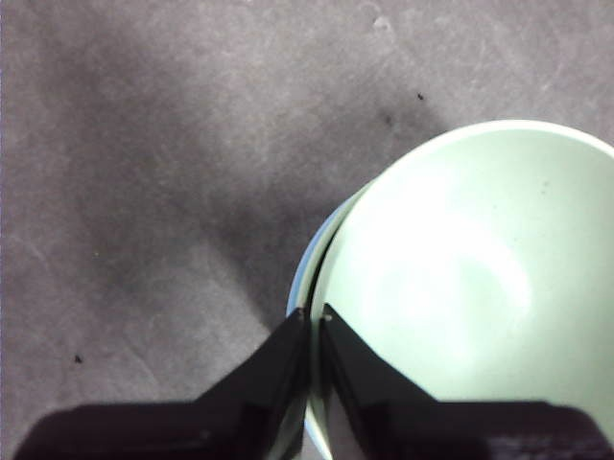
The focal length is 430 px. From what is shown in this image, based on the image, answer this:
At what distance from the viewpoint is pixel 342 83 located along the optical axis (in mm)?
243

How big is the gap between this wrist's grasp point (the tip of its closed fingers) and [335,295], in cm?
2.2

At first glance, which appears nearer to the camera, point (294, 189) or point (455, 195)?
point (455, 195)

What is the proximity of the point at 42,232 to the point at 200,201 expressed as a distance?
7.2 cm

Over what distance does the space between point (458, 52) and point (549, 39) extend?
6.4cm

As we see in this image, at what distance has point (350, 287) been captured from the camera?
6.25 inches

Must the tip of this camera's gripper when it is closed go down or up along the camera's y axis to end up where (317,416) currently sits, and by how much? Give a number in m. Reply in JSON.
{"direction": "down", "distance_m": 0.023}

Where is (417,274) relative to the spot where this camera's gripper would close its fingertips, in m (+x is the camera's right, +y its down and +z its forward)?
(0.041, -0.010, 0.038)

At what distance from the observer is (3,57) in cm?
21.0

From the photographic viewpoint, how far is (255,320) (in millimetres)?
217

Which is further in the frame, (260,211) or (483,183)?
(260,211)

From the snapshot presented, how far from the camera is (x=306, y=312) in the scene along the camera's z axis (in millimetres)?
124

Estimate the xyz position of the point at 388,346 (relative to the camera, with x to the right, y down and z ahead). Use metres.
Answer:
(0.028, 0.044, 0.167)

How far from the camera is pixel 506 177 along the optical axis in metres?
0.153

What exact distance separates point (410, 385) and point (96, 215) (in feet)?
0.582

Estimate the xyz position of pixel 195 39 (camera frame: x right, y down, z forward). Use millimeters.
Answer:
(-62, -101, 230)

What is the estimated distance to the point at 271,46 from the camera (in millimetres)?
238

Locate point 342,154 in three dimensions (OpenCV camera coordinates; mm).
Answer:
(16, -41, 237)

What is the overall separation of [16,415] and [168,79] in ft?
0.564

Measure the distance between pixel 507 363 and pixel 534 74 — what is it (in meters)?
0.186

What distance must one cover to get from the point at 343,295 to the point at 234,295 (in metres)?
0.079

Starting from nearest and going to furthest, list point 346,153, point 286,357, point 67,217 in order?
point 286,357, point 67,217, point 346,153

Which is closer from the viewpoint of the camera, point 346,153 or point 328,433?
point 328,433

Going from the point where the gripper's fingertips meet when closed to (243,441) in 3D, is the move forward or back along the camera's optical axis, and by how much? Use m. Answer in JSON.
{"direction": "back", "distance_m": 0.077}

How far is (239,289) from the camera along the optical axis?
0.712 feet

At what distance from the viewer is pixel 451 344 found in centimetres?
17.3

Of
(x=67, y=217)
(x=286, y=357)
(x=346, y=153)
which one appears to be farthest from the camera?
(x=346, y=153)
